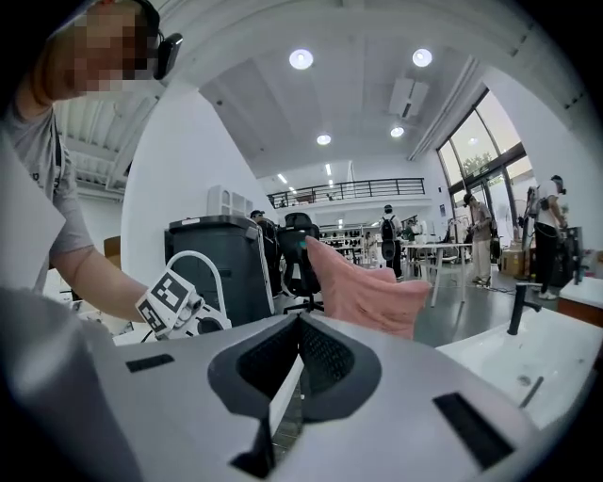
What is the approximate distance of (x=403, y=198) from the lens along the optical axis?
484.0cm

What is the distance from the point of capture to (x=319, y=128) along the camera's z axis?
4.36 metres

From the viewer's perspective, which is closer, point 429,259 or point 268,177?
point 429,259

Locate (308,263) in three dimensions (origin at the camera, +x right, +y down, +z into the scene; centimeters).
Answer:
(8.0, 20.8, 138.5)

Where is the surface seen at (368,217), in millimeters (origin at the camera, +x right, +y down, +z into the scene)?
(3047, -1077, 5936)

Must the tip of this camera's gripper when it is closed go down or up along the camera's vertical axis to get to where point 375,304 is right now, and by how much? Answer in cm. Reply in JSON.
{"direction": "down", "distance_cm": 25.9}

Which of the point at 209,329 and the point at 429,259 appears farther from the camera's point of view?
the point at 429,259

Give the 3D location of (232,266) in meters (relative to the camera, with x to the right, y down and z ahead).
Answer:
(-0.383, 0.140, 0.749)

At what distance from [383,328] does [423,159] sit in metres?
7.25

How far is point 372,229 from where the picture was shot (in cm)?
592.2

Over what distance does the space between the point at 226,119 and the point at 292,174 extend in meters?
3.43

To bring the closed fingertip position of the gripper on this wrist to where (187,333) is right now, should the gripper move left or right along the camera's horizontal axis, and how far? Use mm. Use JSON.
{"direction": "left", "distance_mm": 182}

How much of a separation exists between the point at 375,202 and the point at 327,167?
2498 mm

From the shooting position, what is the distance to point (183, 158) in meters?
1.52

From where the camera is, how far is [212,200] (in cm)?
196.7

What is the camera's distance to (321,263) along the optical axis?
0.74 meters

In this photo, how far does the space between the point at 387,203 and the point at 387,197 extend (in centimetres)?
26.6

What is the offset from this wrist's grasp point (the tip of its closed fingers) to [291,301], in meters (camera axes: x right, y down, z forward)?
(-0.130, 0.874, 2.003)

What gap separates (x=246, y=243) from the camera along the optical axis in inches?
32.30

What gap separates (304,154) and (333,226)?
3460mm

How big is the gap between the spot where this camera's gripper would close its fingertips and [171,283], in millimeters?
218

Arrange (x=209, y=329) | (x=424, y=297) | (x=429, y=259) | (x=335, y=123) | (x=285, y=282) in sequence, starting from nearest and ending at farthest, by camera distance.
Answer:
1. (x=209, y=329)
2. (x=424, y=297)
3. (x=285, y=282)
4. (x=429, y=259)
5. (x=335, y=123)

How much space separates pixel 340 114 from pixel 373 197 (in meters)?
3.31

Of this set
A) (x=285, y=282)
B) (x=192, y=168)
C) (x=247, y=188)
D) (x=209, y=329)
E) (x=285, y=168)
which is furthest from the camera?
(x=285, y=168)

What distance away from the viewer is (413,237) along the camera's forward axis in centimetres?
459.4

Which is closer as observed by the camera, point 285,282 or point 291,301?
point 285,282

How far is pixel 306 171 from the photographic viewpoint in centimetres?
585.9
